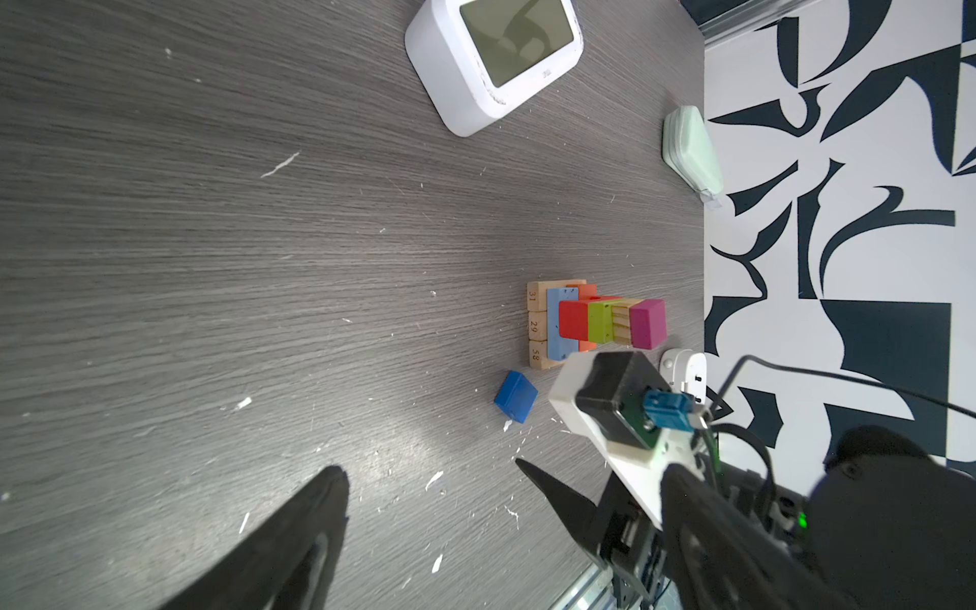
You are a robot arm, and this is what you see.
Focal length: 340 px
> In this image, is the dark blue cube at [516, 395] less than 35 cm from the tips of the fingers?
Yes
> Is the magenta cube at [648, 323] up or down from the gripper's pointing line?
Down
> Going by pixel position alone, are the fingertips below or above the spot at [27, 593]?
Above
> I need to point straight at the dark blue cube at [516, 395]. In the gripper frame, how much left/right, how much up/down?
Right by 1.8 cm, down by 11.1 cm
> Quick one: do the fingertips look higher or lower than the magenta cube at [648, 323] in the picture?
Lower
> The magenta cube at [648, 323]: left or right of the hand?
Right
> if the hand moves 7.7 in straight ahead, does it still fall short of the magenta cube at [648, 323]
No
